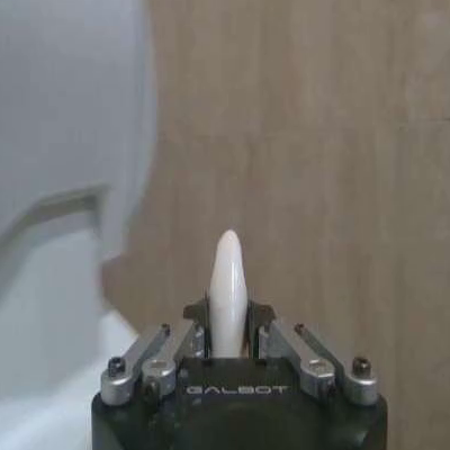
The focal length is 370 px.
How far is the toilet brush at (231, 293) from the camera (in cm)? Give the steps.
True span ≈ 2.2 cm
Opposite edges: (207, 295), (246, 293)
Span in pixels = √((246 − 207)² + (295 − 293)²) = 39 px
Distance = focal length × true span / span in pixels = 370 × 2.2 / 39 = 20.9 cm
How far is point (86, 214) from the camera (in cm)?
23.3
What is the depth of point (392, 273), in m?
0.417
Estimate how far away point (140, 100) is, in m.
0.255
